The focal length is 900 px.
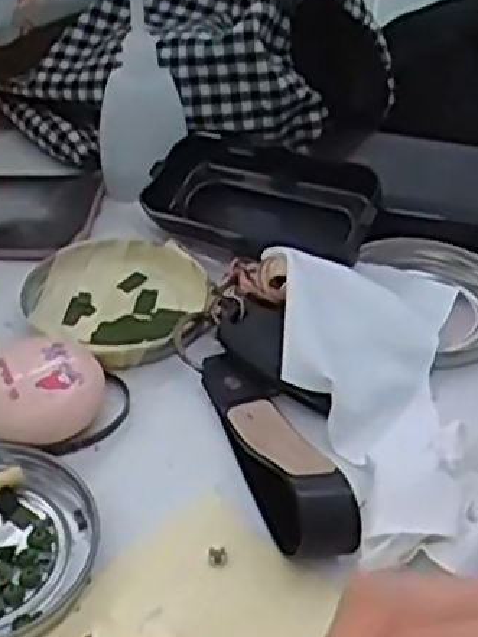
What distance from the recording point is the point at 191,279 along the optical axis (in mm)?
399

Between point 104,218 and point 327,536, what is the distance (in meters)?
0.225

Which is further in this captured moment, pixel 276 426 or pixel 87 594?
pixel 276 426

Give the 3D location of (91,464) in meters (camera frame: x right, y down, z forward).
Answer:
(-0.053, 0.052, 0.322)

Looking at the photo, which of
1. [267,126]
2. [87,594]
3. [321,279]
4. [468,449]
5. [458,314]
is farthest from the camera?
[267,126]

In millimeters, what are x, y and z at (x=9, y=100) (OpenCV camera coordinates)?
(-131, -125, 511)

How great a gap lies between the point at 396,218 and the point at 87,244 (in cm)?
14.3

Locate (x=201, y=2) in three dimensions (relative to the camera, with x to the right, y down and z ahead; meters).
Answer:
(-0.020, -0.169, 0.484)

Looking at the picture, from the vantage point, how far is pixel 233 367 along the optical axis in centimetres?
35.2

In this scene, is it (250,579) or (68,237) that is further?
(68,237)

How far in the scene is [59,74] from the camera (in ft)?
1.588

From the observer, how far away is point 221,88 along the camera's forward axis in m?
0.448

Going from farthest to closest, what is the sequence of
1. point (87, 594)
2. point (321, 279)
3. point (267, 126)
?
point (267, 126)
point (321, 279)
point (87, 594)

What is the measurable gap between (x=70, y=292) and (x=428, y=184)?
17.6 cm

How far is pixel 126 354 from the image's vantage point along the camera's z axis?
358 mm

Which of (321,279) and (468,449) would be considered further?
(321,279)

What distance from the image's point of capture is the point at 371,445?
31.2cm

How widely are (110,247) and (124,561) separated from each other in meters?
0.168

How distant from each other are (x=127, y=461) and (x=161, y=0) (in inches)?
11.00

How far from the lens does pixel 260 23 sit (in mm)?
437

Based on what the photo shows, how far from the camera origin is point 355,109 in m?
0.483

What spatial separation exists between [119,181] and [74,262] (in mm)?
62

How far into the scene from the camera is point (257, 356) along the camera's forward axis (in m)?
0.347
